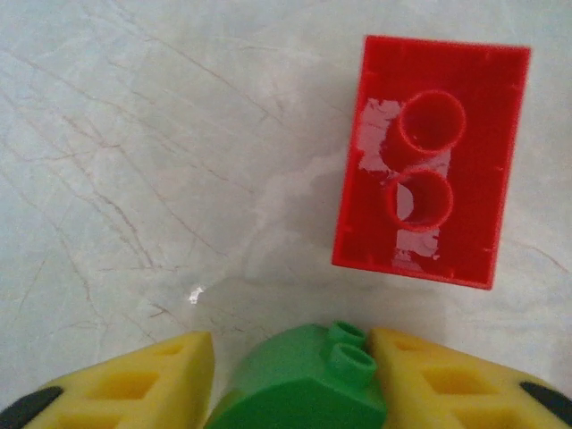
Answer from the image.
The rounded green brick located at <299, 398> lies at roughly 6.7 cm from the camera.
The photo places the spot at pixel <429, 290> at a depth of 9.2 cm.
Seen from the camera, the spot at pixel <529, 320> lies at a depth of 8.8 cm.
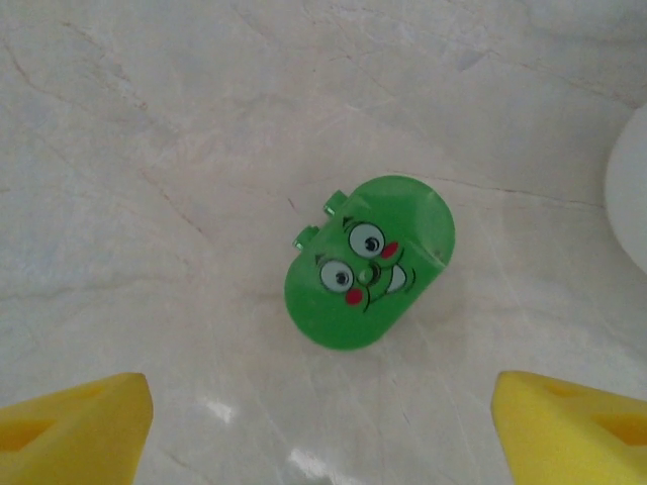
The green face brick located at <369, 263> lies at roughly 12.7 cm from the camera.
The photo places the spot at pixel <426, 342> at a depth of 15.7 cm.
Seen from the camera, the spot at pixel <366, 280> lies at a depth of 12.8 cm.
